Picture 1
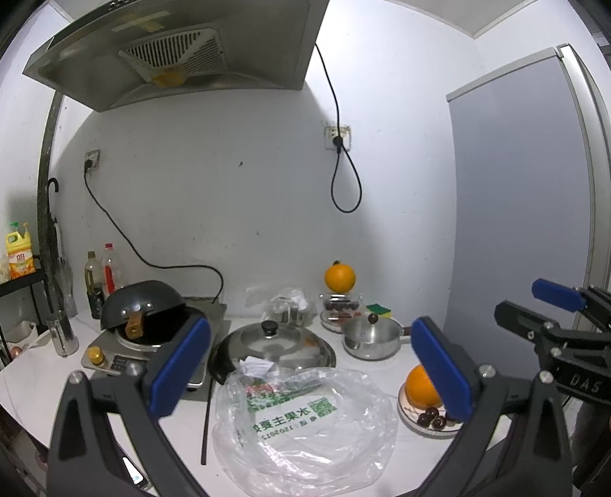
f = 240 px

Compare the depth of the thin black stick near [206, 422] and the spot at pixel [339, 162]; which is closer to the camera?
thin black stick near [206, 422]
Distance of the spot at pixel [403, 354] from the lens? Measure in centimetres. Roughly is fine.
57
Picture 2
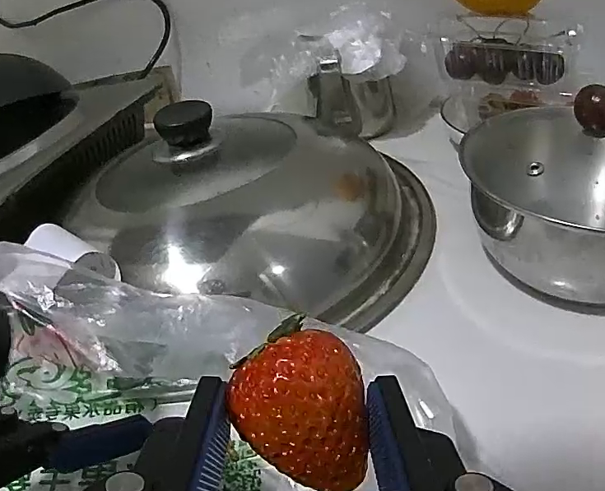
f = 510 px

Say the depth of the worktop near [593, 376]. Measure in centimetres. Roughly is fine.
22
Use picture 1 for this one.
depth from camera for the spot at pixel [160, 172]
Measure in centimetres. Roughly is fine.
72
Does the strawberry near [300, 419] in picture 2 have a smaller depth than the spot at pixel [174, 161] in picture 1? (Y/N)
Y
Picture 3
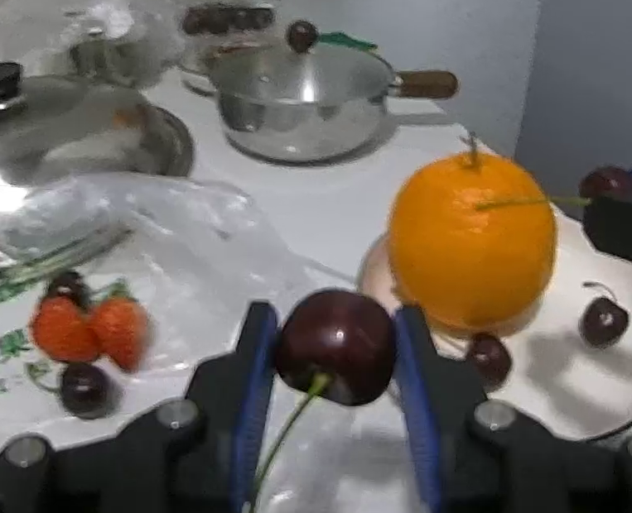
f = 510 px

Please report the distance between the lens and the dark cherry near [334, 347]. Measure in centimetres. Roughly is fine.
11
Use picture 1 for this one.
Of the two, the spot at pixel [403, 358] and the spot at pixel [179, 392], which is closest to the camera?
spot at pixel [179, 392]
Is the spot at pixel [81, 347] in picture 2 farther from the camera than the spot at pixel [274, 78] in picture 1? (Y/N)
N
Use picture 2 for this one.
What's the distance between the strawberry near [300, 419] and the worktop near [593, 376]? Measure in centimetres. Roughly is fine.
19
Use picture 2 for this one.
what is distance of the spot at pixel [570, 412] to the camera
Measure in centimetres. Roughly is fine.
21
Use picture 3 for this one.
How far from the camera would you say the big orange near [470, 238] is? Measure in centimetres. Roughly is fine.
22
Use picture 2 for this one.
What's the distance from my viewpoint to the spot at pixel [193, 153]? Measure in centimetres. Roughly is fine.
34
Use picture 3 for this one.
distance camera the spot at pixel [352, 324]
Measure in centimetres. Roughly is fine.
11
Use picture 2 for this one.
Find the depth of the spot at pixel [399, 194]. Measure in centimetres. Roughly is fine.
35
